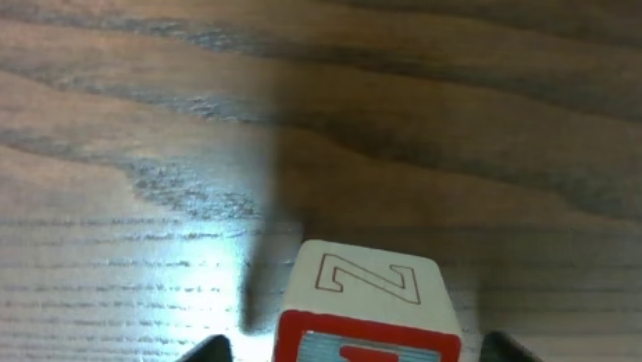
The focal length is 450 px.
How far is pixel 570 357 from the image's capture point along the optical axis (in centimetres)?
10.0

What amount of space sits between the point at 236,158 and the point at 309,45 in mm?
27

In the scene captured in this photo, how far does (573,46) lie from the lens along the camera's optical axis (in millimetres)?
85

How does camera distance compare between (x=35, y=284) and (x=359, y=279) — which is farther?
(x=35, y=284)

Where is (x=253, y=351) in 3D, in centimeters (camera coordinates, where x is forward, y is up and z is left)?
(10.7, -4.1, 1.6)

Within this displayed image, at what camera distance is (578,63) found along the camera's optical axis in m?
0.09

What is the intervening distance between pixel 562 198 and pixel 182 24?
0.09m

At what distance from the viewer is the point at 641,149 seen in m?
0.09

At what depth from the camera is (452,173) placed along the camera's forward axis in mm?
93

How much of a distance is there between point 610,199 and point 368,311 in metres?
0.06

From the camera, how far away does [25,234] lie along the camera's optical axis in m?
0.10

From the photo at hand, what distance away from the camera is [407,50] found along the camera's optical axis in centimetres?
8.9

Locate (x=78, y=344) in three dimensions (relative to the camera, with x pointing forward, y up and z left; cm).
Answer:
(11.1, -4.0, 5.9)

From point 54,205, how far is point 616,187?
12.1cm

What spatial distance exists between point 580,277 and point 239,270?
7.6 centimetres

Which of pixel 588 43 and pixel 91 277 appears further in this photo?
pixel 91 277

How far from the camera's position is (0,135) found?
0.10 meters

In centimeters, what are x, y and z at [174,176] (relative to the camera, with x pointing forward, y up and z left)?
(9.9, 0.1, 3.1)

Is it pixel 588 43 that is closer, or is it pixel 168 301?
pixel 588 43

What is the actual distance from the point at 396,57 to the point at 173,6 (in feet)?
0.15

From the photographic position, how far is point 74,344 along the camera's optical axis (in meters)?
0.11
